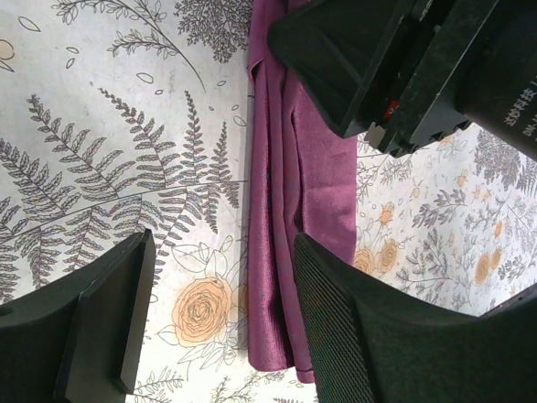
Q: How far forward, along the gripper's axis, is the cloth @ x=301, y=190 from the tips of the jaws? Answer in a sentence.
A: Depth-wise, along the approach, the cloth @ x=301, y=190 lies in front of the fingers by 6.6 centimeters.
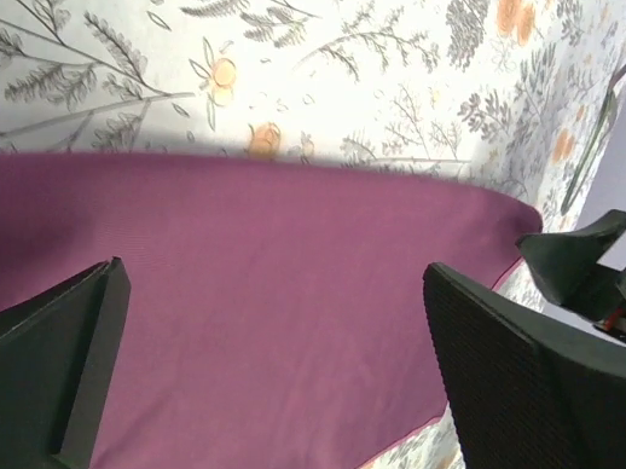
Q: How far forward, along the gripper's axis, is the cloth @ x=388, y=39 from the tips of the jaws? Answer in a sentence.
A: Depth-wise, along the approach, the cloth @ x=388, y=39 lies in front of the fingers by 14.5 centimeters.
